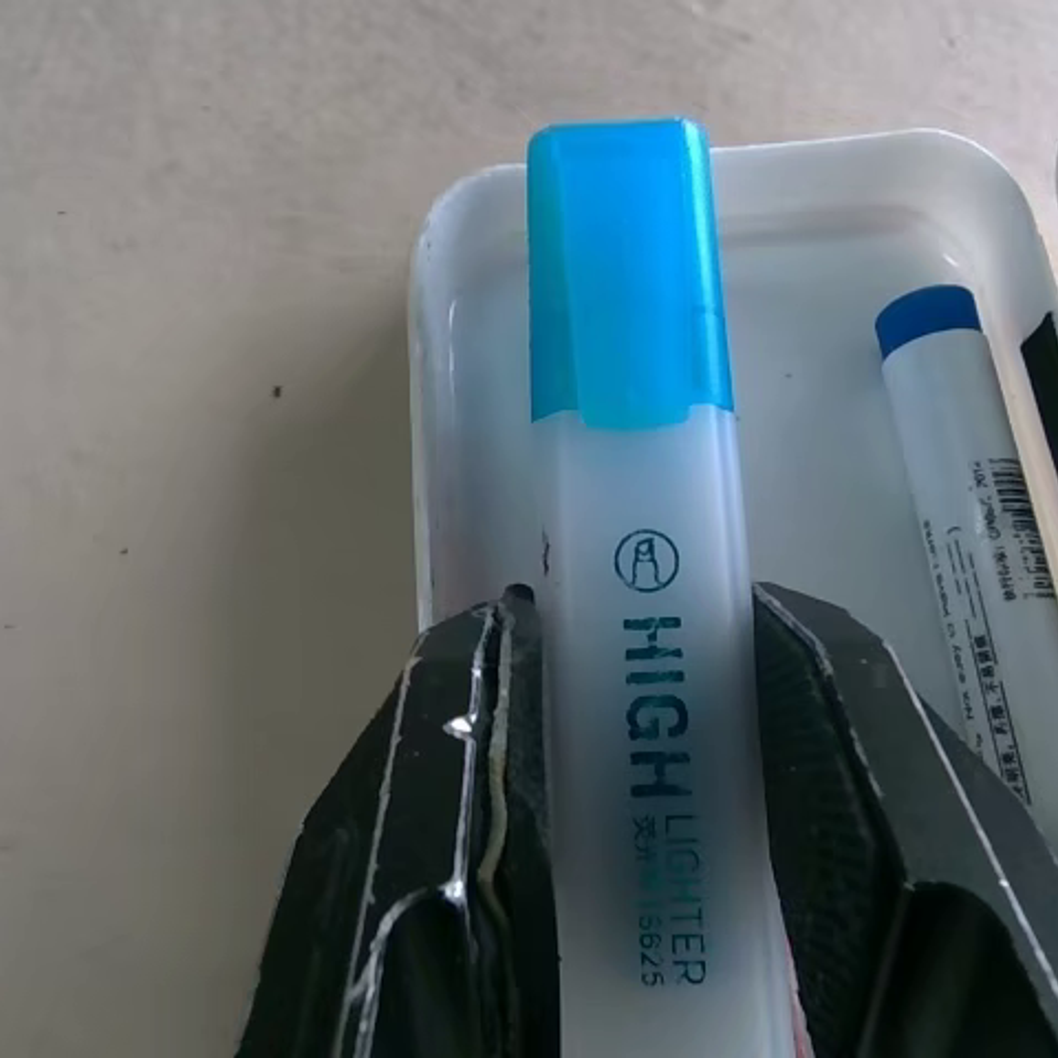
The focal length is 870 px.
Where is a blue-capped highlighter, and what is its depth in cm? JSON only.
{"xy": [620, 333], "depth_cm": 9.3}
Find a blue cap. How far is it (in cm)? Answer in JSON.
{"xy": [929, 318], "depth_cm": 11.9}
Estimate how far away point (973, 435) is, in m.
0.11
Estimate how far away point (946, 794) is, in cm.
6.1
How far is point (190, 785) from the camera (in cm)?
11.5
